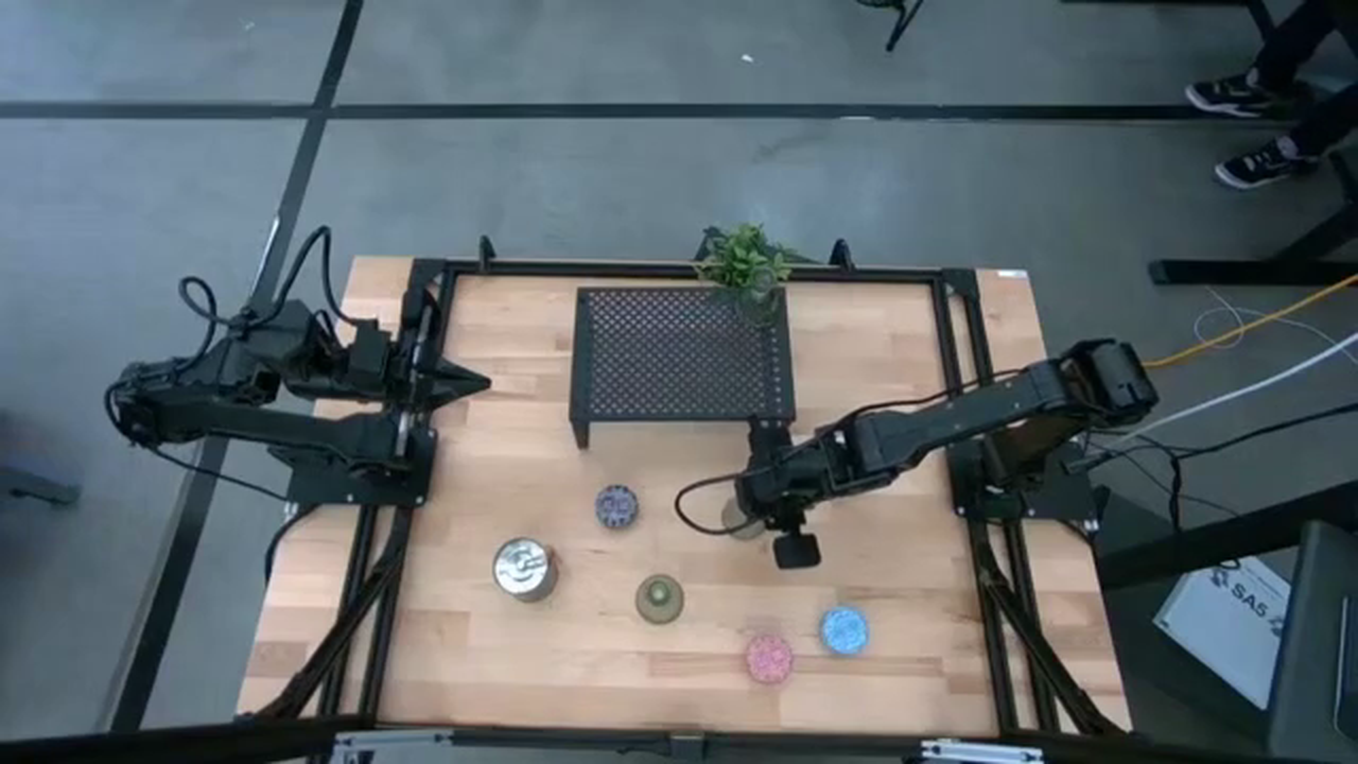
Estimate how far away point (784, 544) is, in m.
0.841
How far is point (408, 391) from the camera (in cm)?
69.4
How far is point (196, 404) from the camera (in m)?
0.851
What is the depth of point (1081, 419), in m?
0.675
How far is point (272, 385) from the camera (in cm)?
70.4
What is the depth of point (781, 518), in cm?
86.7
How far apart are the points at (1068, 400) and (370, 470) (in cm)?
84.3
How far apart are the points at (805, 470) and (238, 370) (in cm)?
60.2
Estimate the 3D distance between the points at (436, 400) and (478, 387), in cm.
5.3
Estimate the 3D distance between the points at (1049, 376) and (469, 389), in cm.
58.6
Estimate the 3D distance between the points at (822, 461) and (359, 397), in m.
0.503
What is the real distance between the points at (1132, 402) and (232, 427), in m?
1.040
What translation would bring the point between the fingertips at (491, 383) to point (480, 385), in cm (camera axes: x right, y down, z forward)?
-0.9, 0.2, -0.8
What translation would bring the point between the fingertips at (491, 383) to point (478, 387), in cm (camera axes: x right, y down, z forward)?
-1.1, 0.4, -0.9
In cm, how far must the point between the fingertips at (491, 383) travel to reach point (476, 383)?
1.6
